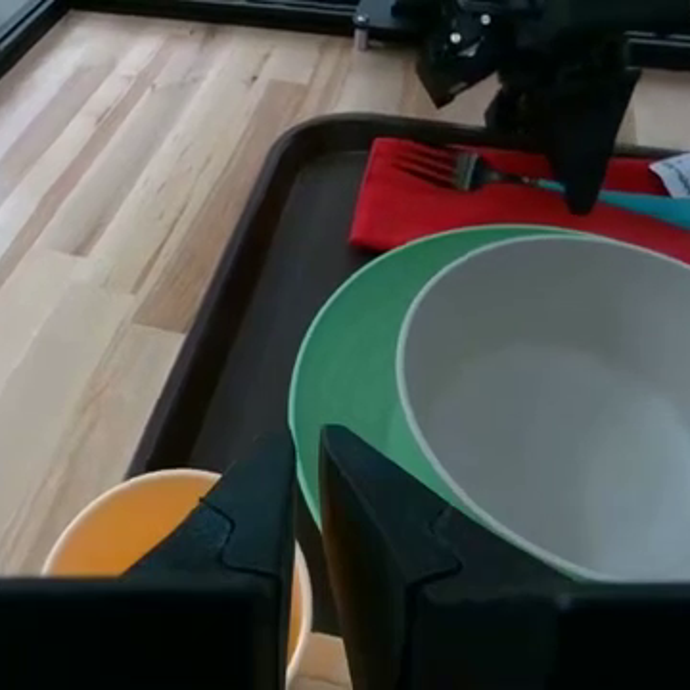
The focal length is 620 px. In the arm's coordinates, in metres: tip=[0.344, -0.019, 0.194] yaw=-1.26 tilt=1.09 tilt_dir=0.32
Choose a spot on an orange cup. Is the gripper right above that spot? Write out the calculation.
Orange cup: at (135, 514)
Going straight down, the gripper lands at: (302, 638)
Gap right in the image ≈ -0.056 m
Gap up in the image ≈ 0.044 m
Image right, in the arm's axes = (cos(yaw), sin(yaw)) = (cos(-1.26), sin(-1.26)) = (0.306, -0.952)
Image up, in the arm's axes = (-sin(yaw), cos(yaw)) = (0.952, 0.306)
Move = gap right * image right + gap up * image up = -0.056 * (0.306, -0.952) + 0.044 * (0.952, 0.306) = (0.025, 0.067) m
New position = tip + move = (0.344, -0.019) + (0.025, 0.067) = (0.369, 0.048) m
Distance to move = sqrt(0.025^2 + 0.067^2) = 0.072 m
Lined up (within 0.02 m)? 0.072 >= 0.02, so no
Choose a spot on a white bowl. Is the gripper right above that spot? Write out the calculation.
White bowl: at (625, 420)
Going straight down, the gripper lands at: (302, 638)
Gap right in the image ≈ 0.168 m
Gap up in the image ≈ 0.120 m
Image right, in the arm's axes = (cos(yaw), sin(yaw)) = (cos(-1.26), sin(-1.26)) = (0.306, -0.952)
Image up, in the arm's axes = (-sin(yaw), cos(yaw)) = (0.952, 0.306)
Move = gap right * image right + gap up * image up = 0.168 * (0.306, -0.952) + 0.120 * (0.952, 0.306) = (0.166, -0.123) m
New position = tip + move = (0.344, -0.019) + (0.166, -0.123) = (0.510, -0.142) m
Distance to move = sqrt(0.166^2 + (-0.123)^2) = 0.207 m
Lined up (within 0.02 m)? 0.207 >= 0.02, so no
